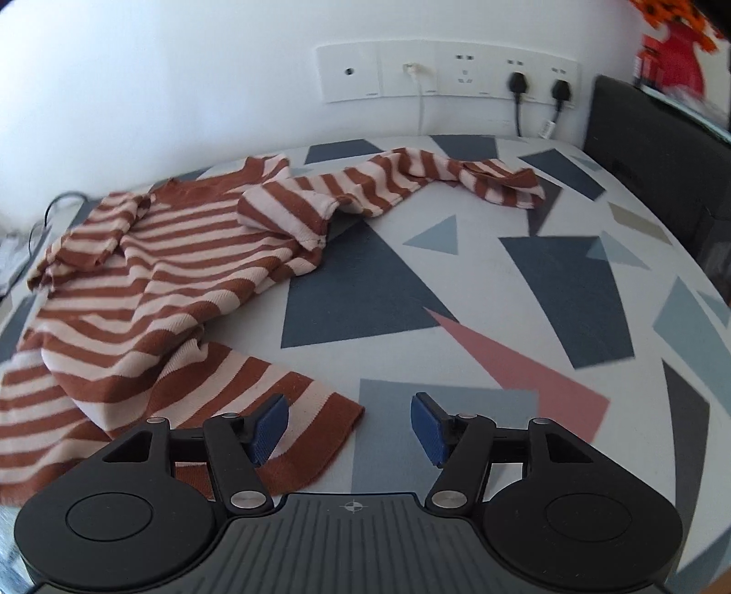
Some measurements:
Estimate how far from the lens point x=366, y=104 is. Report lengths in millimetres. No need to be exact.
=> approximately 477 millimeters
Are the camera and point x=394, y=365 less than 400 millimeters apart? (yes/no)
=> yes
From where this photo was taken, how far away is point x=558, y=434 (millimetres)? No need to be exact.
=> approximately 76 millimeters
Which one's nearer, point x=205, y=108 or point x=534, y=189?
=> point x=534, y=189
Determine whether point x=442, y=276 is positioned at a distance of less than 400 millimeters from the camera. (yes/no)
=> yes
From this vantage point, how far off is point x=225, y=123 (millimetres)? No need to be exact.
=> approximately 467 millimeters
How far is point x=394, y=365 to point x=558, y=434 (millimetres)? No need to be exact.
=> approximately 130 millimeters
